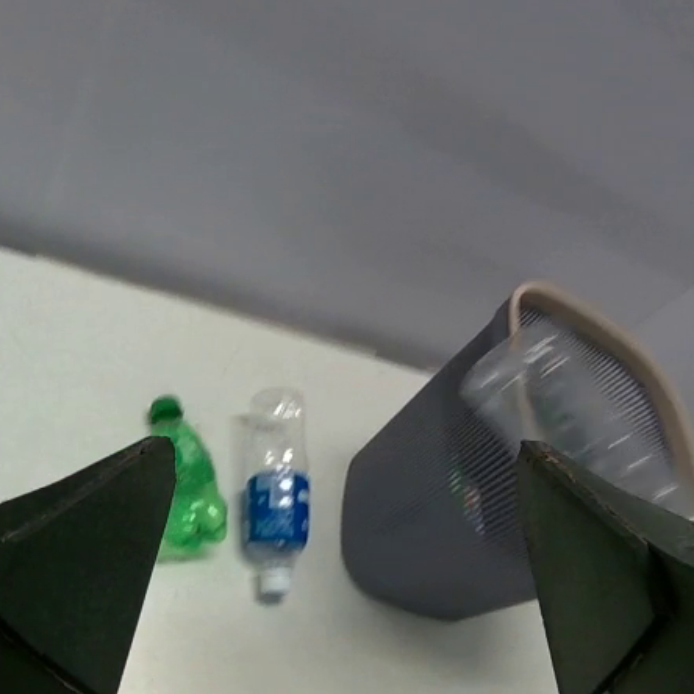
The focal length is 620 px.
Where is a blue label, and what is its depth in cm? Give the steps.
Position in the image: (277, 496)
Edge pixels: (277, 471), (277, 546)
Apparent span = 546 - 471 = 75 px
Physical span ~ 7.2 cm
Depth = focal length * physical span / apparent span = 620 * 7.2 / 75 = 59.5 cm
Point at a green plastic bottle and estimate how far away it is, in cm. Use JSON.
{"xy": [197, 516], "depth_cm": 54.9}
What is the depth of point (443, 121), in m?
0.628
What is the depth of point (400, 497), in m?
0.607
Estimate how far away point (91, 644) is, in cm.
10.6
